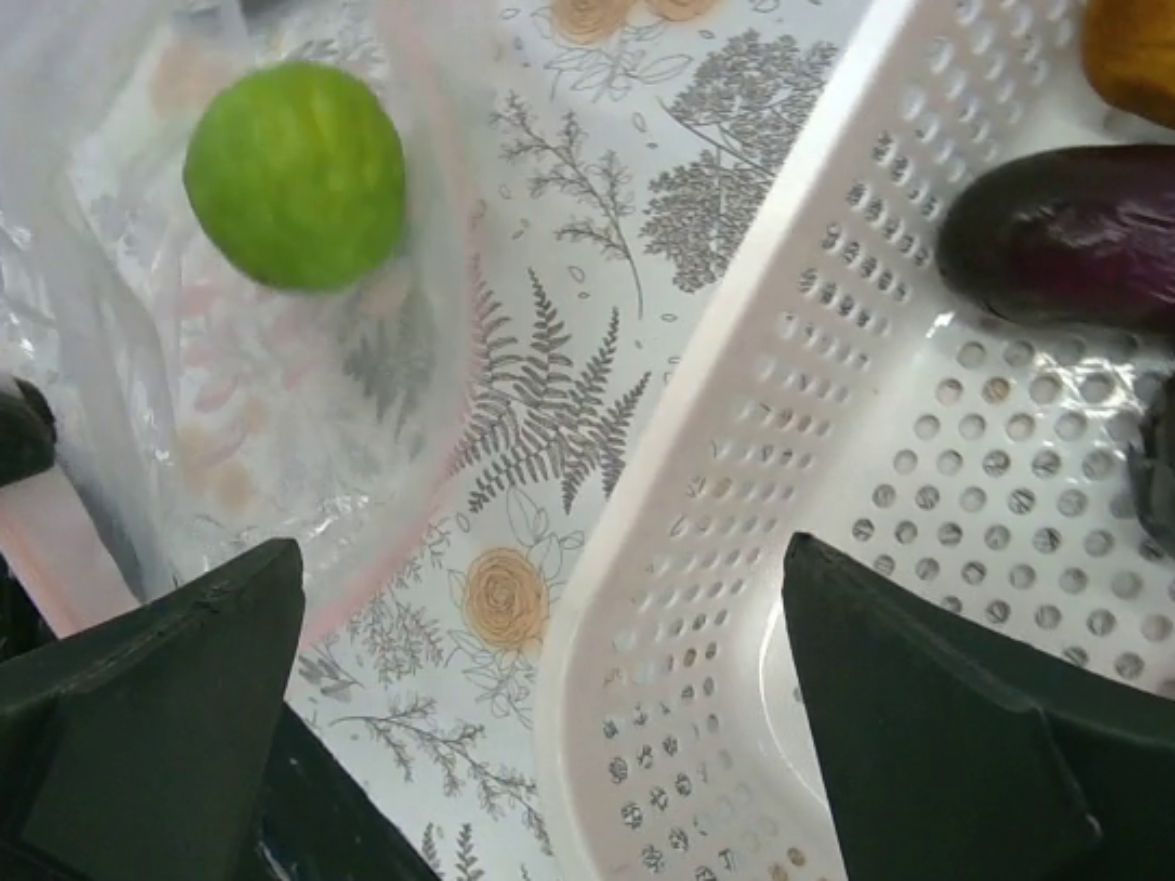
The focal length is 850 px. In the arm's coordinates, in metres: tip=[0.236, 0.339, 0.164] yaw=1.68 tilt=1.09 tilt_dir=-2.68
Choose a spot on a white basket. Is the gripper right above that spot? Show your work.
White basket: pixel (840, 408)
Spot straight below the gripper: (802, 554)
Gap right in the picture ~ 0.018 m
Gap up in the picture ~ 0.043 m
Picture right, in the arm's axes = (cos(yaw), sin(yaw)) = (cos(1.68), sin(1.68)) = (-0.109, 0.994)
Picture up, in the arm's axes = (-sin(yaw), cos(yaw)) = (-0.994, -0.109)
Move = gap right * picture right + gap up * picture up = 0.018 * (-0.109, 0.994) + 0.043 * (-0.994, -0.109) = (-0.045, 0.013) m
Target = tip + move = (0.236, 0.339) + (-0.045, 0.013) = (0.191, 0.352) m
Length of the move = sqrt((-0.045)**2 + 0.013**2) = 0.047 m
Lined up (within 0.02 m)? 0.047 >= 0.02, so no
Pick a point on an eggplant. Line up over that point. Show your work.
Eggplant: pixel (1119, 237)
Spot straight below the gripper: (802, 554)
Gap right in the picture ~ 0.088 m
Gap up in the picture ~ 0.071 m
Picture right, in the arm's axes = (cos(yaw), sin(yaw)) = (cos(1.68), sin(1.68)) = (-0.109, 0.994)
Picture up, in the arm's axes = (-sin(yaw), cos(yaw)) = (-0.994, -0.109)
Move = gap right * picture right + gap up * picture up = 0.088 * (-0.109, 0.994) + 0.071 * (-0.994, -0.109) = (-0.080, 0.080) m
Target = tip + move = (0.236, 0.339) + (-0.080, 0.080) = (0.156, 0.419) m
Length of the move = sqrt((-0.080)**2 + 0.080**2) = 0.113 m
Lined up before moving (within 0.02 m)? 0.113 >= 0.02, so no
